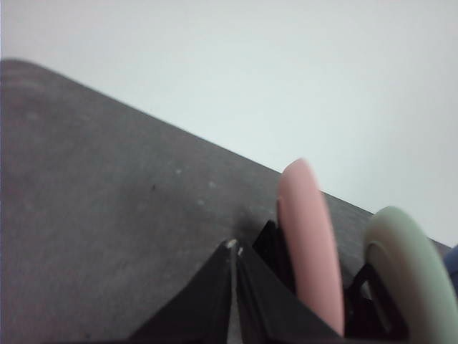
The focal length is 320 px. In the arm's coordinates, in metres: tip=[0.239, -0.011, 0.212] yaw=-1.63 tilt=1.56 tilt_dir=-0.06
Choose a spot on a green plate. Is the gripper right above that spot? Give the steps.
Green plate: at (411, 271)
Where the gripper would land: below the image
Offset right in the image ≈ 0.216 m
Offset up in the image ≈ 0.164 m
Image right, in the arm's axes = (cos(yaw), sin(yaw)) = (cos(-1.63), sin(-1.63)) = (-0.059, -0.998)
Image up, in the arm's axes = (-sin(yaw), cos(yaw)) = (0.998, -0.059)
Move = offset right * image right + offset up * image up = 0.216 * (-0.059, -0.998) + 0.164 * (0.998, -0.059) = (0.151, -0.225) m
Target = tip + move = (0.239, -0.011) + (0.151, -0.225) = (0.390, -0.236) m
Length of the move = sqrt(0.151^2 + (-0.225)^2) = 0.271 m
Lined up (within 0.02 m)? 0.271 >= 0.02, so no
